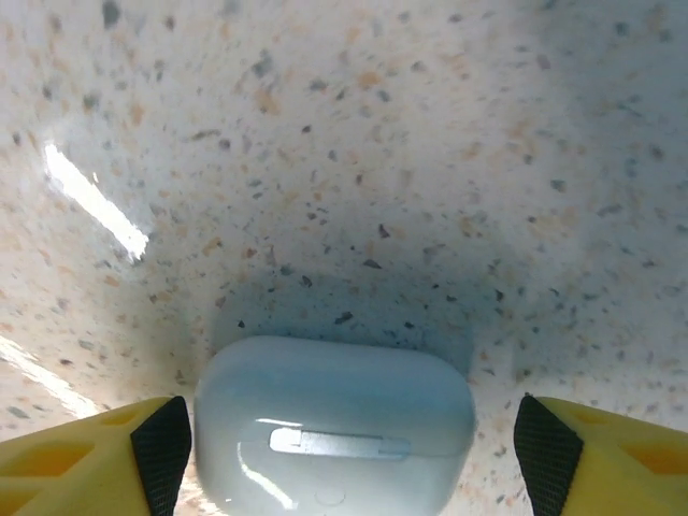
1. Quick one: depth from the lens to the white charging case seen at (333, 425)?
82 millimetres
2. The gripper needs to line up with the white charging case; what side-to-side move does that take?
4 millimetres to the left
